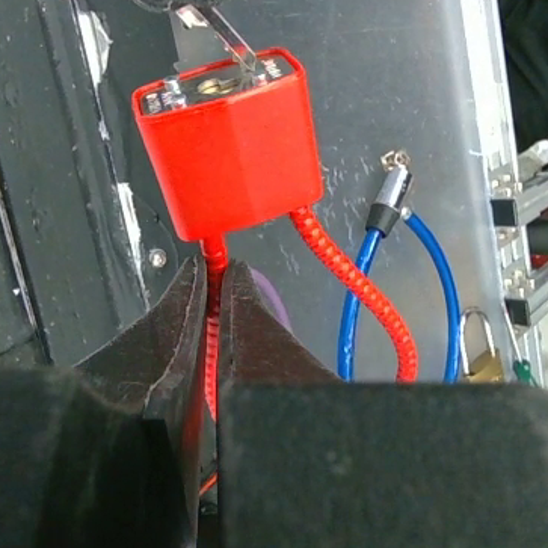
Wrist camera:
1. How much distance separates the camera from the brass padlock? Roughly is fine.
24 inches
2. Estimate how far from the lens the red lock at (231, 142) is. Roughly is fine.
4 inches
